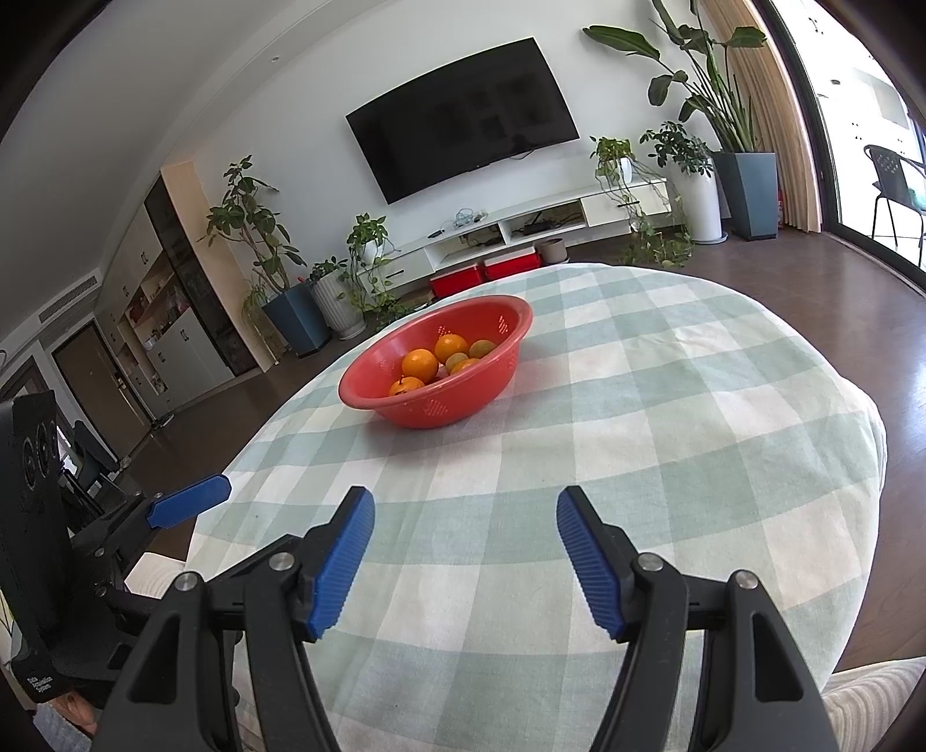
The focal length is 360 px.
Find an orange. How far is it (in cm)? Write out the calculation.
Location: (419, 364)
Endpoints: (403, 358), (437, 371)
Size in pixels = √((437 − 403)² + (371 − 358)²) = 36 px
True size ≈ 3.8 cm
Depth = focal length × true size ÷ size in pixels = 360 × 3.8 ÷ 36 = 38.0 cm
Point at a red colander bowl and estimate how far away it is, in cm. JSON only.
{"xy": [503, 319], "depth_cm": 35.0}
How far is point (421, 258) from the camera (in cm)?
207.2
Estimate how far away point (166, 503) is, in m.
0.143
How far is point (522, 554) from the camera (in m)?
0.177
